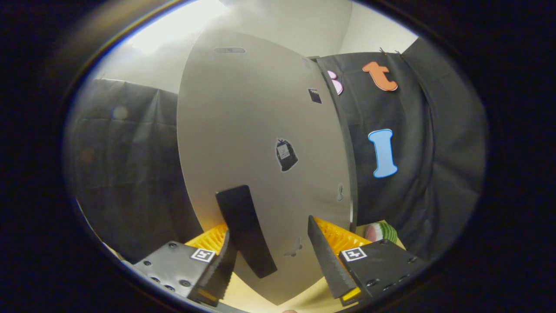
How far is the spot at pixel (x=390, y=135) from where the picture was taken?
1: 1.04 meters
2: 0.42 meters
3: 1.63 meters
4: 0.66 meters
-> 4: 0.66 meters
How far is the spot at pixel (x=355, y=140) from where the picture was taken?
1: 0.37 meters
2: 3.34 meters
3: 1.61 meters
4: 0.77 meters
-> 4: 0.77 meters
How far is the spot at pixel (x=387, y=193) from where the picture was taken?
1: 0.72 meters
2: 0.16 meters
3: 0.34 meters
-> 1: 0.72 meters
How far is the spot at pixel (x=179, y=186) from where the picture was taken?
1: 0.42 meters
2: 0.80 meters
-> 2: 0.80 meters
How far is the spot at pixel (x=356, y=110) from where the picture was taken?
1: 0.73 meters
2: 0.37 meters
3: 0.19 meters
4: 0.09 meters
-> 1: 0.73 meters
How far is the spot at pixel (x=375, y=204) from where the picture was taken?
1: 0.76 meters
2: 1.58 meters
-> 1: 0.76 meters
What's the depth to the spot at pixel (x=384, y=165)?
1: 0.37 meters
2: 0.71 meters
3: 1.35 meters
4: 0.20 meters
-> 2: 0.71 meters
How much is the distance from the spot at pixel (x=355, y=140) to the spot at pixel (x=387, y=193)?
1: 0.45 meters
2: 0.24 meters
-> 1: 0.45 meters
